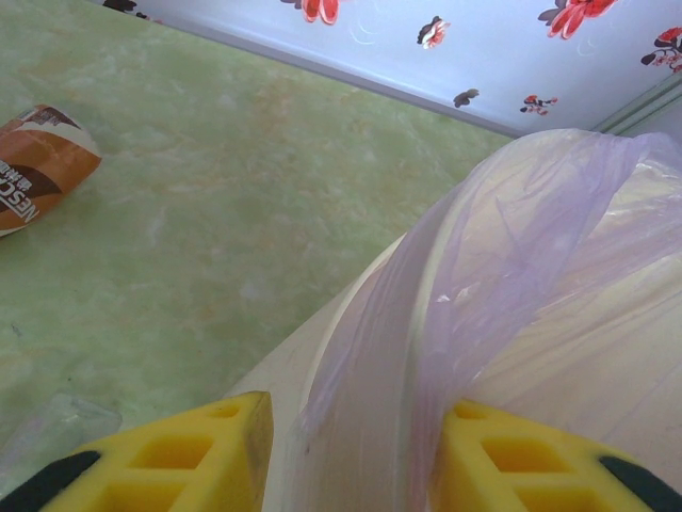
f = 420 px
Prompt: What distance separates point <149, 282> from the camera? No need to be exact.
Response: About 347 mm.

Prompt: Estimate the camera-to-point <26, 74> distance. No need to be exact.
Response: About 366 mm.

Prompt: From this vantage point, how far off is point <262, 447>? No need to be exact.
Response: About 84 mm.

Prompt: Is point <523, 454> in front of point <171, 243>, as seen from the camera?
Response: Yes.

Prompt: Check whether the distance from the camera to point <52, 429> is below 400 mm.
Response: Yes.

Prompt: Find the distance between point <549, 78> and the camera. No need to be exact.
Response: About 647 mm.

